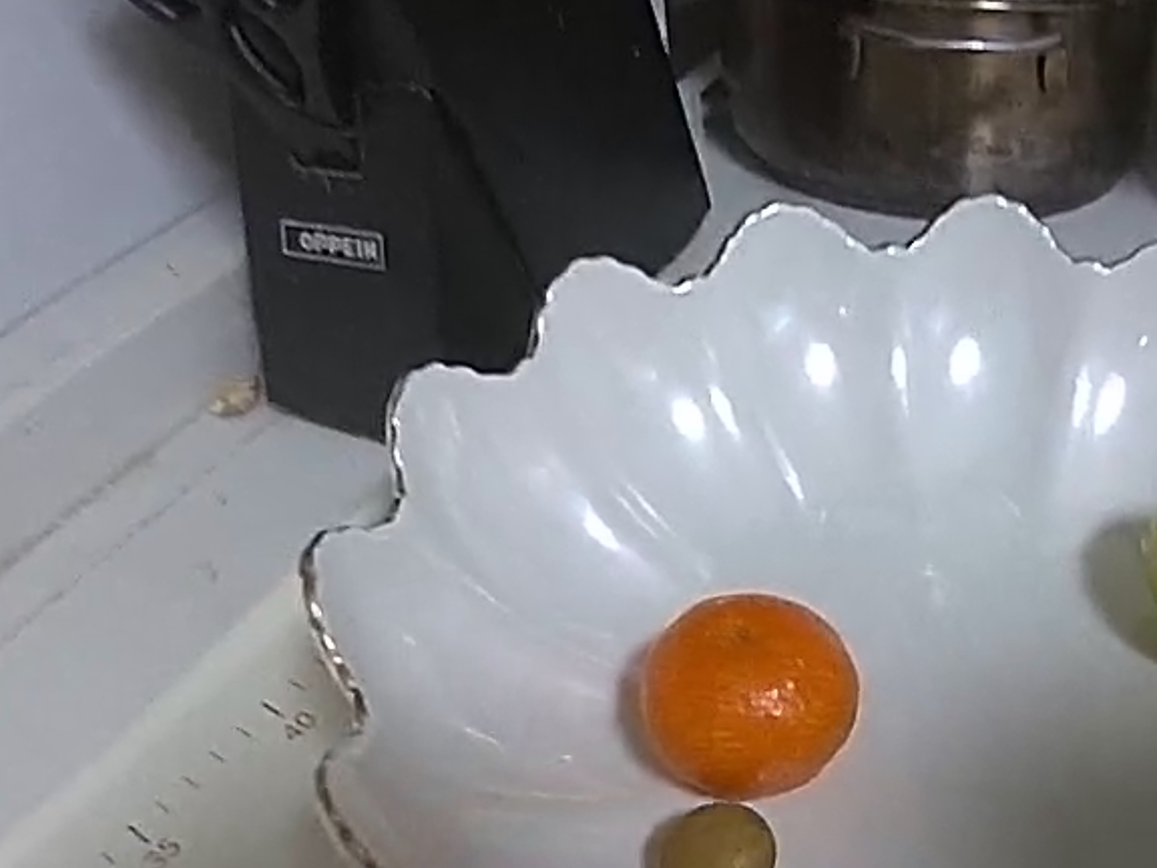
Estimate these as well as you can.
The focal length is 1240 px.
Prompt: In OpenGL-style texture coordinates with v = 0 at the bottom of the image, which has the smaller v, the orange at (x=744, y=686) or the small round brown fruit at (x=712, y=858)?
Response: the small round brown fruit

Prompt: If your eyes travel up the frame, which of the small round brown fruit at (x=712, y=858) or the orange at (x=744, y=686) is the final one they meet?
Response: the orange

